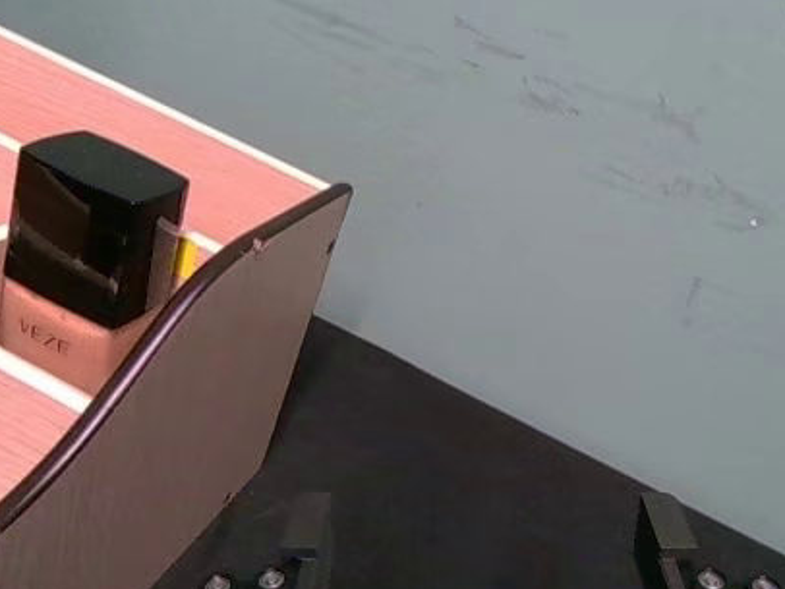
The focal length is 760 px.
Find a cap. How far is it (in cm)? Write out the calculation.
Position in the image: (95, 207)
Edge pixels: (81, 313), (108, 141)
Span in the image = √((108 − 81)² + (313 − 141)²) = 174 px
Real span ≈ 4.8 cm
Depth = focal length × real span ÷ span in the image = 760 × 4.8 ÷ 174 = 21.0 cm
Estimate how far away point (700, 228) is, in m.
0.384
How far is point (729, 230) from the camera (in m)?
0.380
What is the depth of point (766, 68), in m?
0.349
